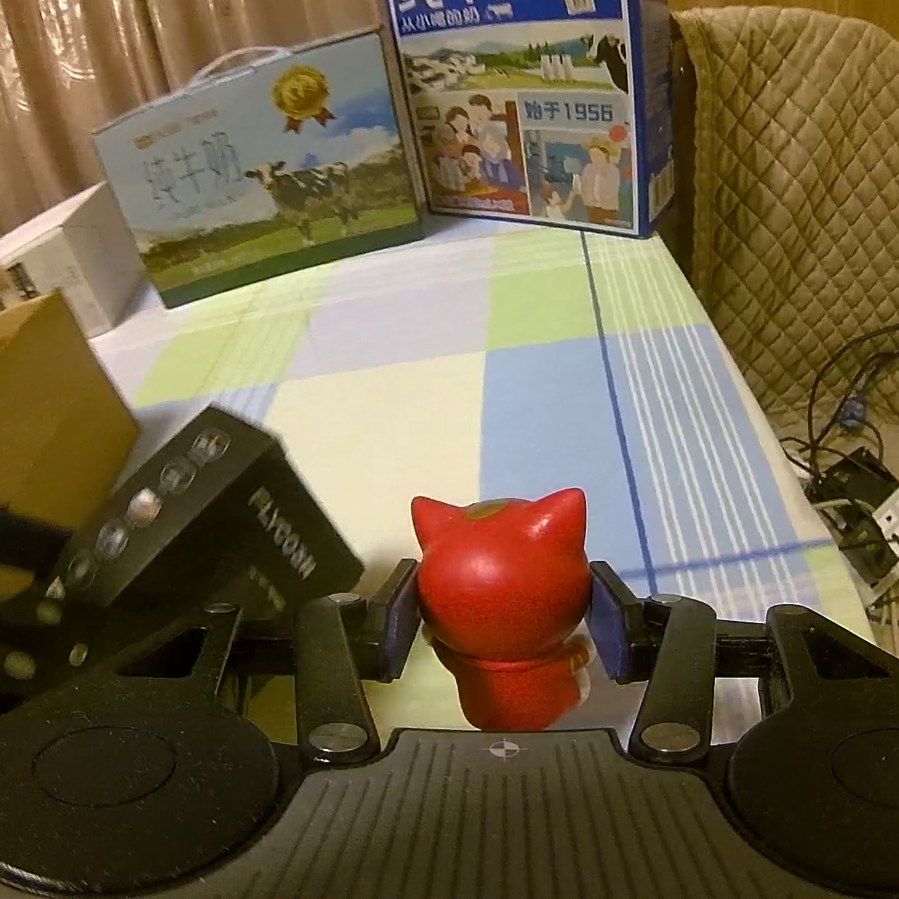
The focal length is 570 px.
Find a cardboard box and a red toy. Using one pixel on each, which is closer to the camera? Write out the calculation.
Cardboard box: pixel (270, 168), depth ≈ 41.3 cm
Red toy: pixel (502, 578), depth ≈ 11.4 cm
Compare the depths: 11.4 < 41.3
Closer: red toy
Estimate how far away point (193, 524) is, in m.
0.15
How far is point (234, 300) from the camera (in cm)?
47.0
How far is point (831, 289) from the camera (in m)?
0.57
